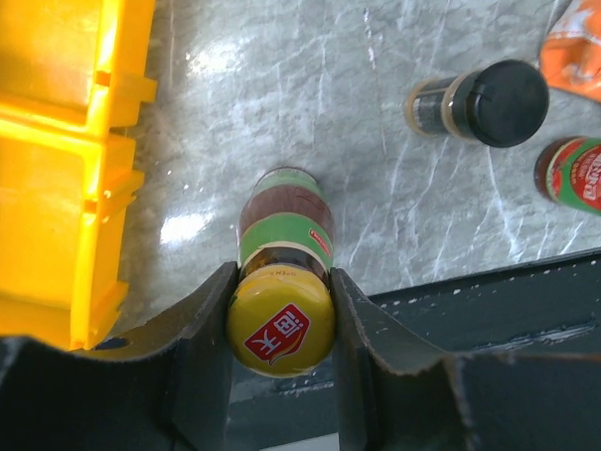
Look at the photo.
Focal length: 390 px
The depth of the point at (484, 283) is 32.7 cm.
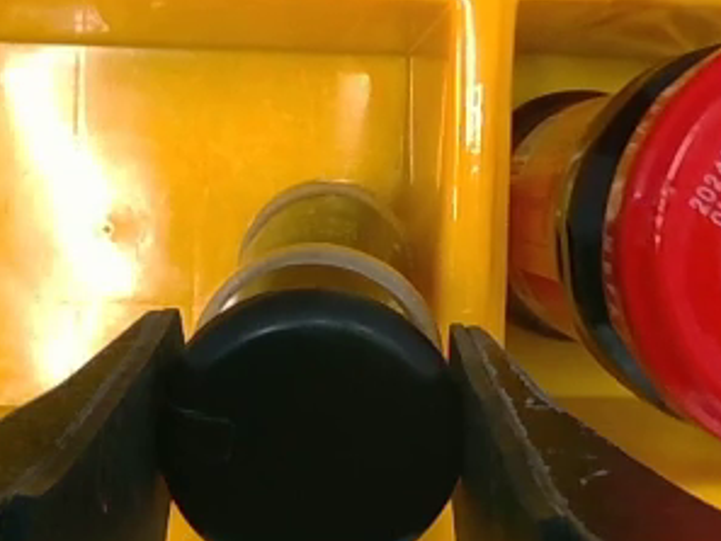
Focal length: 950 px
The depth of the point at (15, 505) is 7.9 cm.
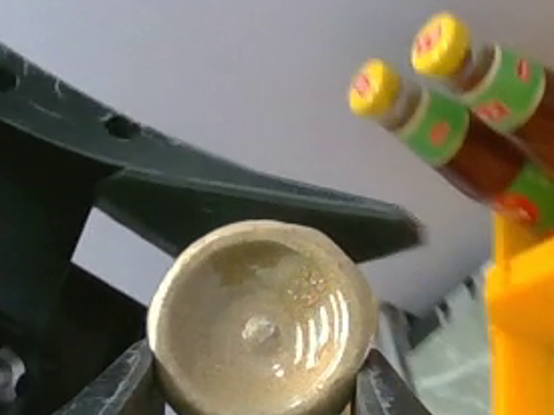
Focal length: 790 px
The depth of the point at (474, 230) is 62.1 cm.
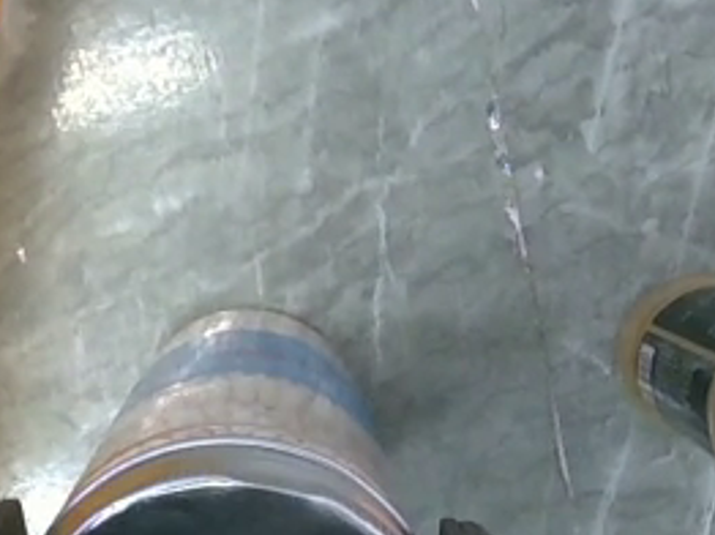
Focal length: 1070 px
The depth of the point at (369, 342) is 27.9 cm.
